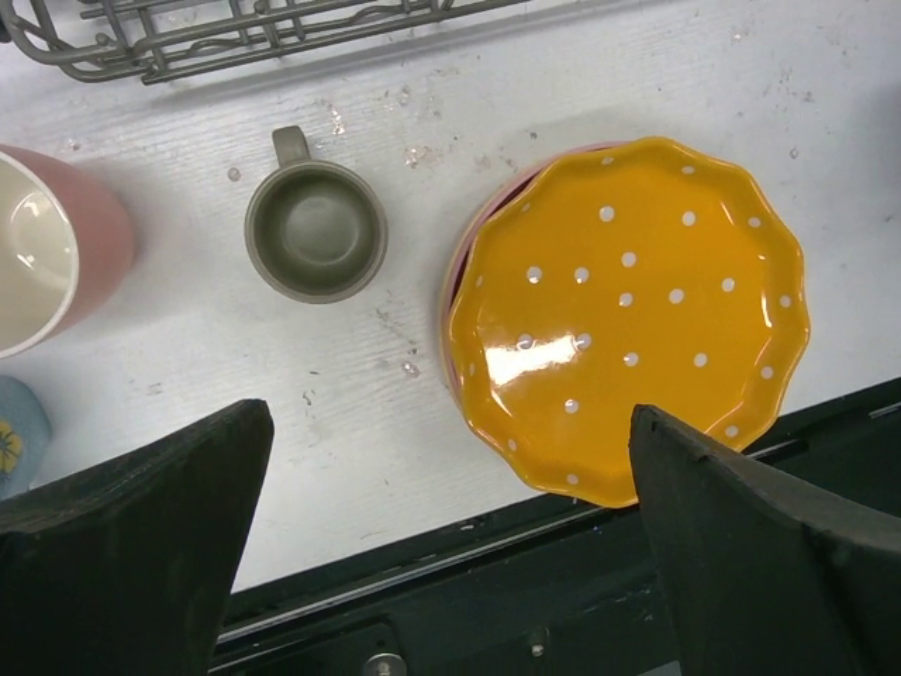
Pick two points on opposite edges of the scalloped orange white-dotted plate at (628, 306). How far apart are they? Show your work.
Real size ≈ 19.3 cm
Opposite edges: (461, 399), (790, 234)
Size in the image = √((790 − 461)² + (399 − 234)²) = 368 px
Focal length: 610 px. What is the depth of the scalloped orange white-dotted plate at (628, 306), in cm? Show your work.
Distance from the camera = focal length × real size / size in the image = 610 × 19.3 / 368 = 32.0 cm
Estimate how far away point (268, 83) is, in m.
0.316
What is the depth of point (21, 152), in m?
0.234
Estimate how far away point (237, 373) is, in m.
0.348
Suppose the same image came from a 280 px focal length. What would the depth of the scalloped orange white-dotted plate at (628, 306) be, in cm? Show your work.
Distance from the camera = focal length × real size / size in the image = 280 × 19.3 / 368 = 14.7 cm
